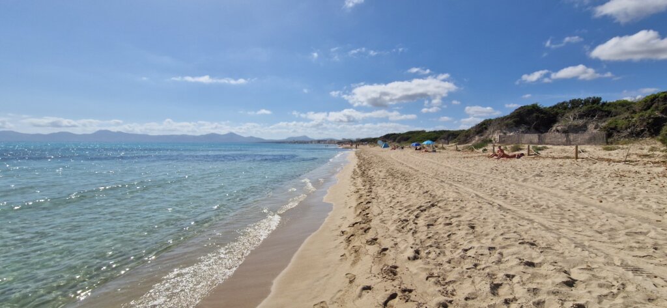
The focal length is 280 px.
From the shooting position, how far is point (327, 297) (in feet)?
12.2

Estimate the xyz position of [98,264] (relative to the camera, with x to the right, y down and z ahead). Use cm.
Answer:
(-444, 209, 529)

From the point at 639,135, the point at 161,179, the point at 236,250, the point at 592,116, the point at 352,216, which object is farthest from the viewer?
the point at 592,116

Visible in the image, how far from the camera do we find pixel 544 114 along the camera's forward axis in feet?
164

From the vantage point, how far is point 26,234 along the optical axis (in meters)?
6.96

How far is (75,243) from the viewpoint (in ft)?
20.7

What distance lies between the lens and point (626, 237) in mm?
4910

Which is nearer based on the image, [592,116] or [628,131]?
[628,131]

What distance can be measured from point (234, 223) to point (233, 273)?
11.0 ft

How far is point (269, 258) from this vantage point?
5.45 meters

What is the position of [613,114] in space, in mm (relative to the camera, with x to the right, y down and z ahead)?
(37672, -5338, 37562)

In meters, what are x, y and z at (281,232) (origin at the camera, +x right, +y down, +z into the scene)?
(-1.33, 1.99, 7.12)

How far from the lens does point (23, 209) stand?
373 inches

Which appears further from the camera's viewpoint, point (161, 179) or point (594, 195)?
point (161, 179)

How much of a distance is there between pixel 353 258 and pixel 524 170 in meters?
13.5

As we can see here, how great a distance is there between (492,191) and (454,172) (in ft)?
19.1

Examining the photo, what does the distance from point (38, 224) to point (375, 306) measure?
9.84 metres

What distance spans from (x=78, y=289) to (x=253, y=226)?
363cm

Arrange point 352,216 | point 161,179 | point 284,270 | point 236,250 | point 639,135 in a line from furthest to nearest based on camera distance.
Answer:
1. point 639,135
2. point 161,179
3. point 352,216
4. point 236,250
5. point 284,270

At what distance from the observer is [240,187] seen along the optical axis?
14062 mm

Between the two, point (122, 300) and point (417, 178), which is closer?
point (122, 300)

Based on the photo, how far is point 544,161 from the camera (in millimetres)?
18469

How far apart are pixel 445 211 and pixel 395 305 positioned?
4.25 metres
